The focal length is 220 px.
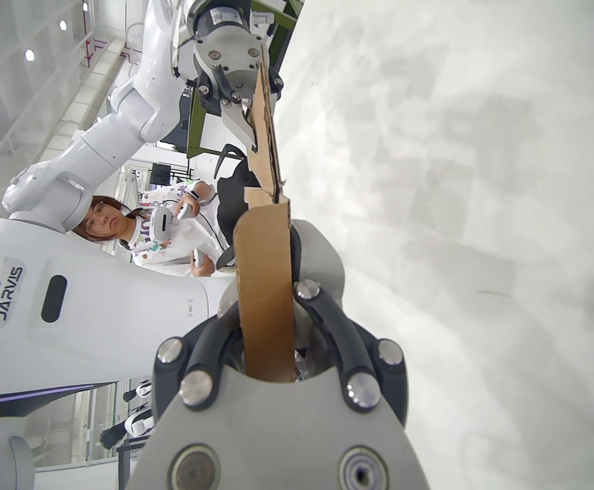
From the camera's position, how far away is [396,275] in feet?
0.85

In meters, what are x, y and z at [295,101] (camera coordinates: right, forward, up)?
(0.009, 0.488, 0.295)

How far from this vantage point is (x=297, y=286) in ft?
0.28

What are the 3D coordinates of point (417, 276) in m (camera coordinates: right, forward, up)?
(0.137, 0.234, -0.047)

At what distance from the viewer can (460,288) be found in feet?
0.64

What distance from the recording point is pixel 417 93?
0.23 metres

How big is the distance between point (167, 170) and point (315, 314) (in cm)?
463.4

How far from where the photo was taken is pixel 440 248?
212mm

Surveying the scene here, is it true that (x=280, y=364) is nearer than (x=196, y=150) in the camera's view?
Yes

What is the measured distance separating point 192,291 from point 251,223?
0.47m

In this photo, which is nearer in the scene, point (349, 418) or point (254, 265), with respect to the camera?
point (349, 418)

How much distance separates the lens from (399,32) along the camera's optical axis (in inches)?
9.89

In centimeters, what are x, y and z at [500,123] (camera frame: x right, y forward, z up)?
(17.3, 16.7, 9.0)

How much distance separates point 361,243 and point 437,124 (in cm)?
16.5

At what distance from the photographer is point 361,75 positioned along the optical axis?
310 millimetres

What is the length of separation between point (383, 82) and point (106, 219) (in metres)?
1.01

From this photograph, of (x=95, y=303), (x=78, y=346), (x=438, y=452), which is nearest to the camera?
(x=438, y=452)

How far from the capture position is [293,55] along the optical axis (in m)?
0.50

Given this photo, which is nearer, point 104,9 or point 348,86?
point 348,86

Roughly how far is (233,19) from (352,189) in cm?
24.2

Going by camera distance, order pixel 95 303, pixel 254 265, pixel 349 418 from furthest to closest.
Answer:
pixel 95 303
pixel 254 265
pixel 349 418

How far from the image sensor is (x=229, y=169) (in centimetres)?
109.3

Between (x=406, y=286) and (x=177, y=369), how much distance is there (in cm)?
24.6
